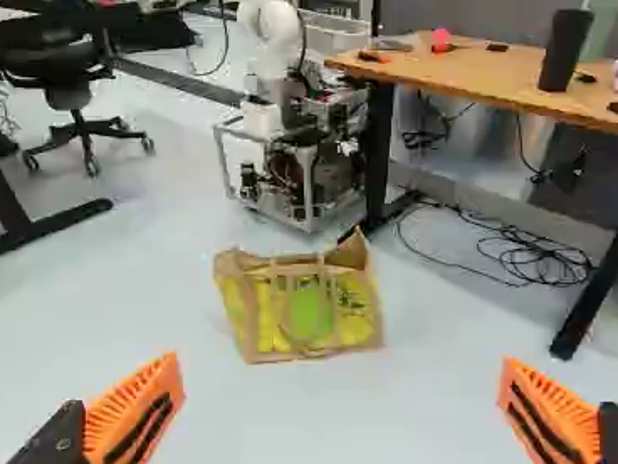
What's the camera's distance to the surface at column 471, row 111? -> 173.6 centimetres
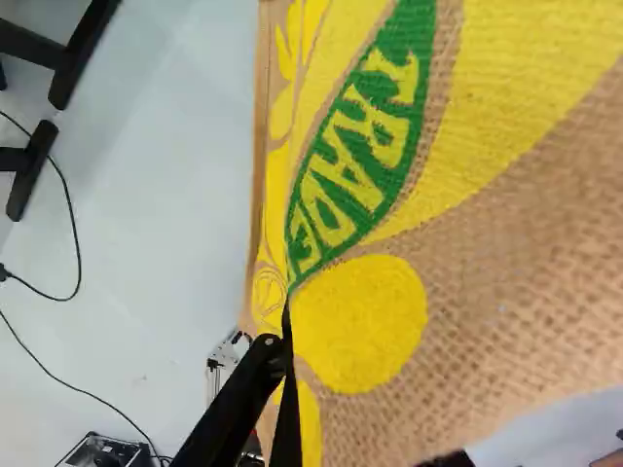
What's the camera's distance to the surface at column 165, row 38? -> 89.2 centimetres
